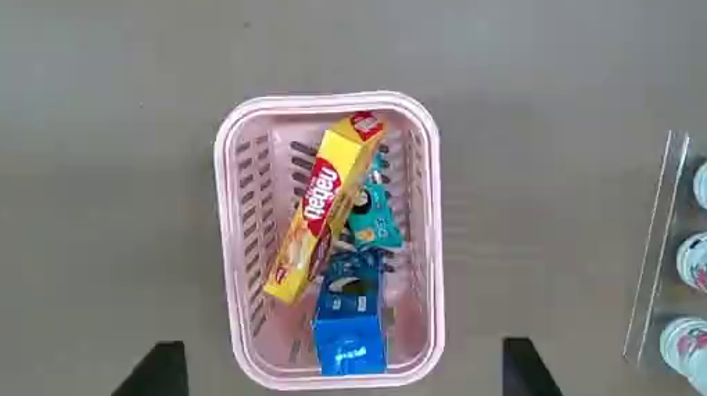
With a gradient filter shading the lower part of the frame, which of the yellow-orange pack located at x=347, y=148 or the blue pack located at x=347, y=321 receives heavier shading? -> the blue pack
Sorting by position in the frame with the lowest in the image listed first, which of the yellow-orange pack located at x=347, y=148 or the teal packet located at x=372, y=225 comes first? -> the teal packet
